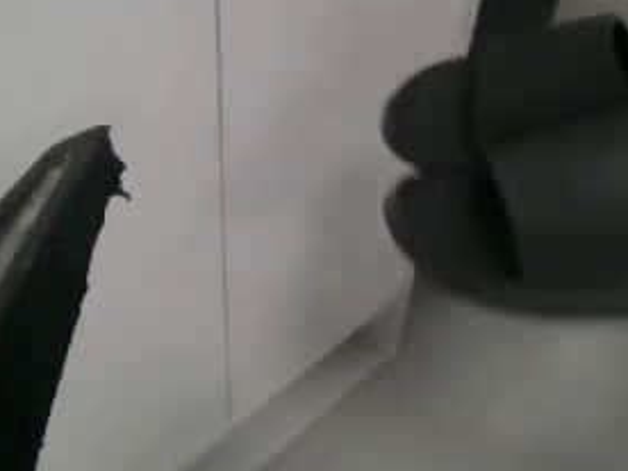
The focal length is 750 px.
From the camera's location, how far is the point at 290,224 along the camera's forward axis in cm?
42.5

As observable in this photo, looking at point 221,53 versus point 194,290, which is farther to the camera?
point 194,290

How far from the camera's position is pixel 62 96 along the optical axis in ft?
0.842

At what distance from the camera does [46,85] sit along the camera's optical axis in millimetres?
249

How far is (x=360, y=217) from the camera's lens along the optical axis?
49.4 cm

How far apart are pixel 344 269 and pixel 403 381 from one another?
0.365 metres

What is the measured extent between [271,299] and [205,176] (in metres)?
0.134

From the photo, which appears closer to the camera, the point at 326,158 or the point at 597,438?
the point at 326,158

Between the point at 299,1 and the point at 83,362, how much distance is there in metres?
0.196

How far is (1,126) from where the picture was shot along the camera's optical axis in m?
0.244

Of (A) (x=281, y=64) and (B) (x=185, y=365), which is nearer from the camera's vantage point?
(A) (x=281, y=64)

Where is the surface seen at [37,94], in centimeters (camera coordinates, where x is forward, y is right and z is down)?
(24.8, -9.3, -4.8)

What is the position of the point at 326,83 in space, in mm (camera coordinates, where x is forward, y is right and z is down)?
(379, 6, -79)

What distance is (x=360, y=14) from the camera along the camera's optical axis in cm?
37.1

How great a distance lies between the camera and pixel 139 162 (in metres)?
0.305

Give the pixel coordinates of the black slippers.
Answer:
(569, 151)

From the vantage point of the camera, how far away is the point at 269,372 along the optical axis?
514mm
